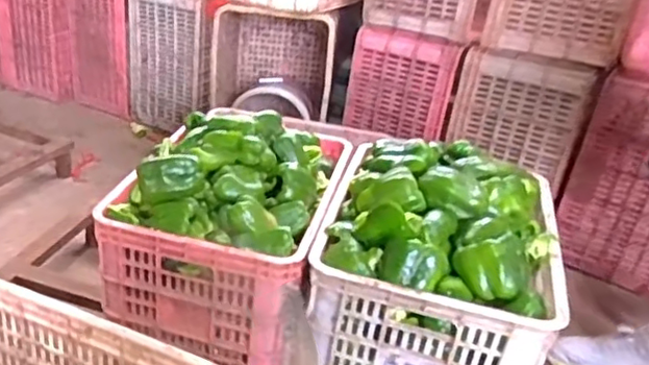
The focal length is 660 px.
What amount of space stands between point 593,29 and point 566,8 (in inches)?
2.44

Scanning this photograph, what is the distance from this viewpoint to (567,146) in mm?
1473

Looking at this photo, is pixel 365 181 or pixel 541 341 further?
pixel 365 181

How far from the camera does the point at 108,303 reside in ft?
3.414

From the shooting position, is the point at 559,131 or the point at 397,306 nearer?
the point at 397,306

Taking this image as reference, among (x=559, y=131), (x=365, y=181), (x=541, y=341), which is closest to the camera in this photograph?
(x=541, y=341)

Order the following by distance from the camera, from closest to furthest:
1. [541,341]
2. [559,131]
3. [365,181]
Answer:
[541,341] < [365,181] < [559,131]

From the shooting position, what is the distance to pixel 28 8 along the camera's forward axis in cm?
212.5

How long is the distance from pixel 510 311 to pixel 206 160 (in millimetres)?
487

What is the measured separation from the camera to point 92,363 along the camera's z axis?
2.597 feet

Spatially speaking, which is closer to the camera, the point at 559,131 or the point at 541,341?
the point at 541,341

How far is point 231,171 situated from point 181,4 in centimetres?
98.1

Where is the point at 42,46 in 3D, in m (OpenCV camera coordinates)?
(-0.981, -0.473, 2.172)

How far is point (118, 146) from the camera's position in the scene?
7.084 ft

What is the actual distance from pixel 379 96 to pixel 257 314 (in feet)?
2.666

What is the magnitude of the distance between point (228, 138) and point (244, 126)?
0.039 m

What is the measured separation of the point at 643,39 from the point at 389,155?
0.640m

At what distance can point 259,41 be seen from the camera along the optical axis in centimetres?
191.8

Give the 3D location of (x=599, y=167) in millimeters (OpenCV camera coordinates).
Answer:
(519, -23, 1454)

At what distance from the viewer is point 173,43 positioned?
1917 millimetres

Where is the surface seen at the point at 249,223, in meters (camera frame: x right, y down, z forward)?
(-0.118, 0.063, 0.982)

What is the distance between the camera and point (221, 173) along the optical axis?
105.1 centimetres

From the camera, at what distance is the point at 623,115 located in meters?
1.381
